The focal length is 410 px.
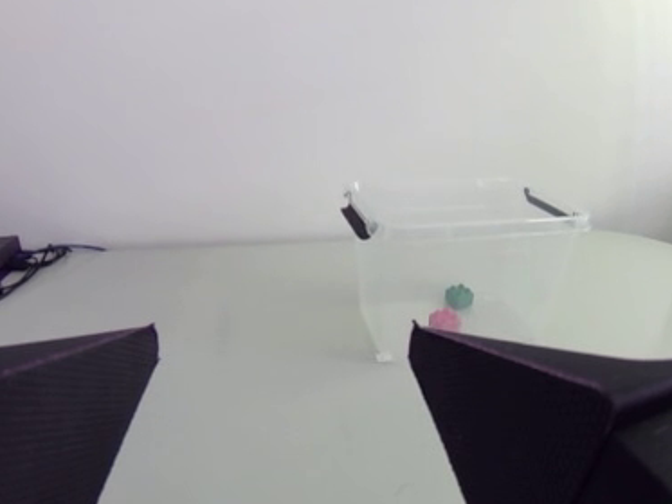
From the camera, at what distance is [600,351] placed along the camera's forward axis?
467 mm

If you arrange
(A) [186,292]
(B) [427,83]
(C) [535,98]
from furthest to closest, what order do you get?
1. (C) [535,98]
2. (B) [427,83]
3. (A) [186,292]

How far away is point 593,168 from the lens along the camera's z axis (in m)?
0.886

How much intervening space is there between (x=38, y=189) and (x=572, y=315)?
3.331 feet

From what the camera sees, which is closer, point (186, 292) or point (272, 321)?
point (272, 321)

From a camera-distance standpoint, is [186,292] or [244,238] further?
[244,238]

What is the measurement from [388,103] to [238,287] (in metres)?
0.441

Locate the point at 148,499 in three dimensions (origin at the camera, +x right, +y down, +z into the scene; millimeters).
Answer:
(-149, 213, 273)

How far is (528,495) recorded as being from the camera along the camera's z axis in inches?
2.27

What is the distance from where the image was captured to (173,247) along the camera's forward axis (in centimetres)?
77.5

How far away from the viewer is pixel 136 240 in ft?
2.504

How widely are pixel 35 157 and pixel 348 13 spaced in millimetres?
689

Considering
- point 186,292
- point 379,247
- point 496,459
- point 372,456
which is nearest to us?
point 496,459

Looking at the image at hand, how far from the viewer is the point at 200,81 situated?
666 mm

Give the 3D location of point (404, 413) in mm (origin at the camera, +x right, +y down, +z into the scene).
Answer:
(74, 165, 395)

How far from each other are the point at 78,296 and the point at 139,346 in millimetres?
612

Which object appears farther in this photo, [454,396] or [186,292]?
[186,292]

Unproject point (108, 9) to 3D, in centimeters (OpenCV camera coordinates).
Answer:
(-40.8, -45.1, 57.2)

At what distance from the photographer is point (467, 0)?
683mm

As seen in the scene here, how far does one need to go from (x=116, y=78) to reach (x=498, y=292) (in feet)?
2.383

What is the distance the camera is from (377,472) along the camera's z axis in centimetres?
32.4

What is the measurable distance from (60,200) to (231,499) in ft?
2.318

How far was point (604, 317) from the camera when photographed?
0.542 metres
